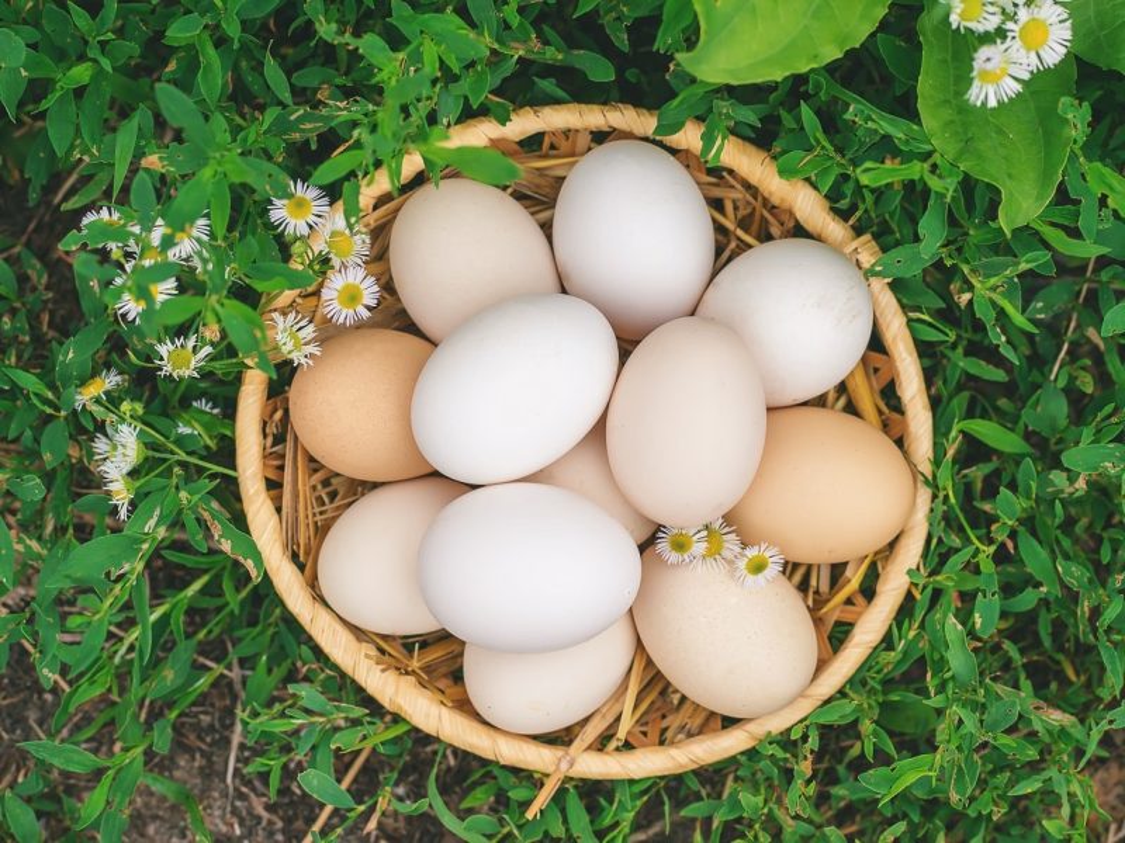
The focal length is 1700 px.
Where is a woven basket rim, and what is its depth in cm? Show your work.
Pixel: (634, 756)
Opposite edges: (387, 706), (871, 239)
Apparent size = sqrt((871 - 387)**2 + (706 - 239)**2) = 673 px
Real size ~ 19.3 cm
Distance = focal length * real size / apparent size = 1700 * 19.3 / 673 = 48.8 cm
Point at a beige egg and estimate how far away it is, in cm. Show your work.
Pixel: (685, 423)
Opposite edges: (674, 524), (699, 319)
Apparent size = sqrt((699 - 674)**2 + (524 - 319)**2) = 207 px
Real size ~ 5.6 cm
Distance = focal length * real size / apparent size = 1700 * 5.6 / 207 = 46.0 cm
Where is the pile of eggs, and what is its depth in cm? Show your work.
Pixel: (598, 444)
Opposite edges: (290, 415), (910, 469)
Apparent size = sqrt((910 - 290)**2 + (469 - 415)**2) = 622 px
Real size ~ 17.5 cm
Distance = focal length * real size / apparent size = 1700 * 17.5 / 622 = 47.8 cm
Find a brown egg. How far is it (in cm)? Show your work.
Pixel: (726, 637)
Opposite edges: (639, 592), (810, 680)
Apparent size = sqrt((810 - 639)**2 + (680 - 592)**2) = 192 px
Real size ~ 5.5 cm
Distance = focal length * real size / apparent size = 1700 * 5.5 / 192 = 48.7 cm
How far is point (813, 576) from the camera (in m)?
0.513
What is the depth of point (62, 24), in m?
0.458
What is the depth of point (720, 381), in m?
0.453
